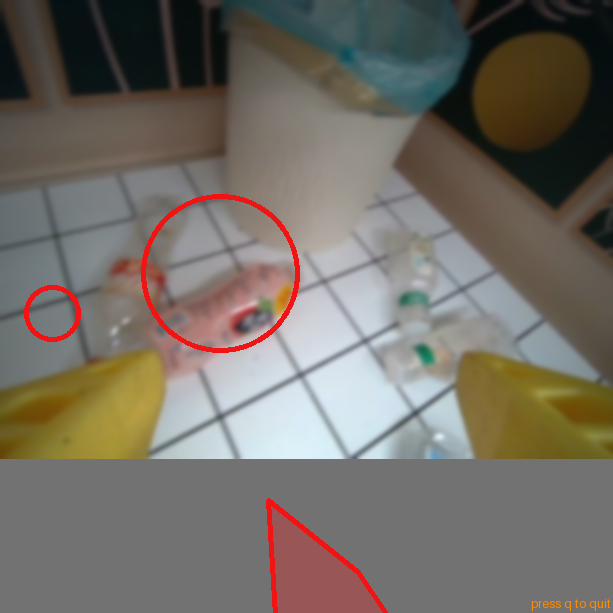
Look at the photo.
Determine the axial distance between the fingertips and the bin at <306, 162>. 35.9 cm.
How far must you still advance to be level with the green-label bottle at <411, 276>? 36.6 cm.
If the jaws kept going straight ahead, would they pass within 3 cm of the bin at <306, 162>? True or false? False.
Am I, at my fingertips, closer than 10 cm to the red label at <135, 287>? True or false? False.
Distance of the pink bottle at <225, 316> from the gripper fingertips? 32.7 cm.
